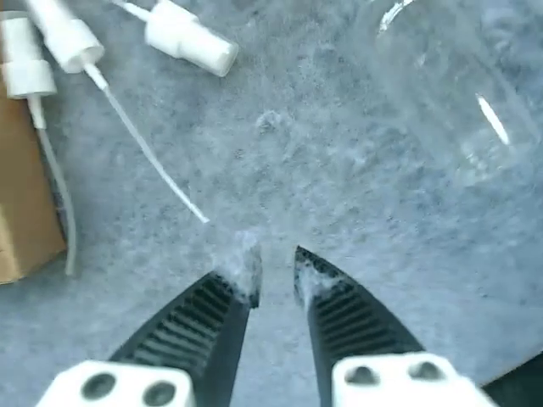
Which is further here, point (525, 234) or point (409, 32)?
point (525, 234)

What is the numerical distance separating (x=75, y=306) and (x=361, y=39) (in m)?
0.240

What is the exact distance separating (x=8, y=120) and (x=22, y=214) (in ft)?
0.165

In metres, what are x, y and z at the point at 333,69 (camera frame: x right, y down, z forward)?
(0.032, -0.068, 0.196)

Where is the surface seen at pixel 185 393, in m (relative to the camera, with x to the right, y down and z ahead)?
(-0.016, 0.036, 0.072)

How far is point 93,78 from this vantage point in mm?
201

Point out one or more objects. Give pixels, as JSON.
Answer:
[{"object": "clear bottle", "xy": [458, 101]}]

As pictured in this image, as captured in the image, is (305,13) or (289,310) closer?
(305,13)

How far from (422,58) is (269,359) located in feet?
0.659

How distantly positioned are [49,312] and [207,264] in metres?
0.119

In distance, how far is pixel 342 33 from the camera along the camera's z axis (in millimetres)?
191

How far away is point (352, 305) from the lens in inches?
3.90

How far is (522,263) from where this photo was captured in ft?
0.707

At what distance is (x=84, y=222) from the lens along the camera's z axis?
0.237 metres

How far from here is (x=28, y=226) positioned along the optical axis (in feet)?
0.692

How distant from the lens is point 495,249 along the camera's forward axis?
0.705 ft

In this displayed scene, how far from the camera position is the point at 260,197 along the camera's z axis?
0.722 ft
